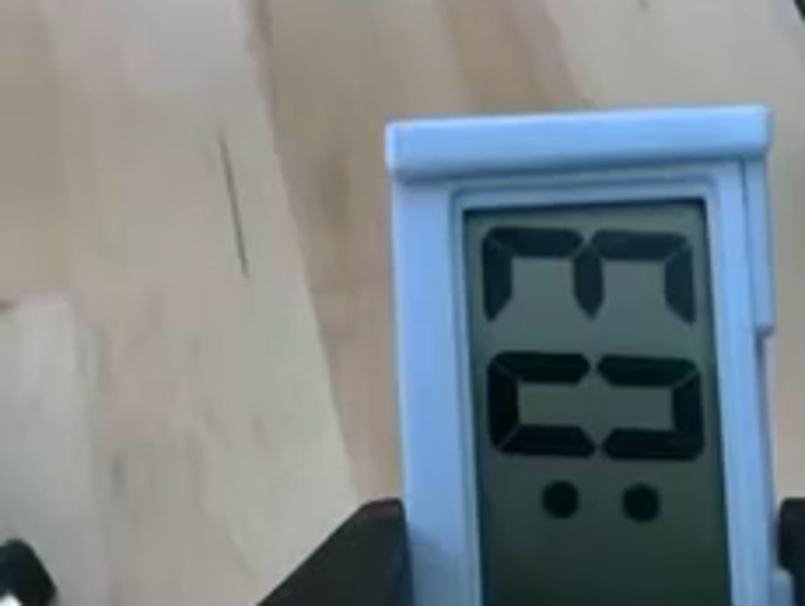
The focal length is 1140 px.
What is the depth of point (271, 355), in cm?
22.1
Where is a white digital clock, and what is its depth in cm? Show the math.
Position in the image: (603, 586)
Edge pixels: (403, 481), (766, 465)
Size in the image = √((766 − 403)² + (481 − 465)²) = 363 px
Actual size ≈ 3.1 cm
Distance from the camera = focal length × actual size / size in the image = 1140 × 3.1 / 363 = 9.7 cm
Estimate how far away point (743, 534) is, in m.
0.096
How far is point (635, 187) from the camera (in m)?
0.099
